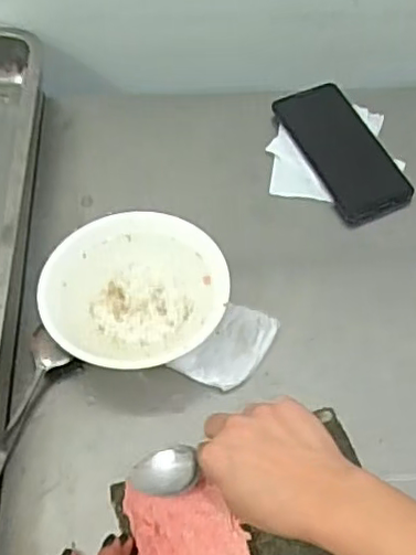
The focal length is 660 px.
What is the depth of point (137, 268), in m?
0.523
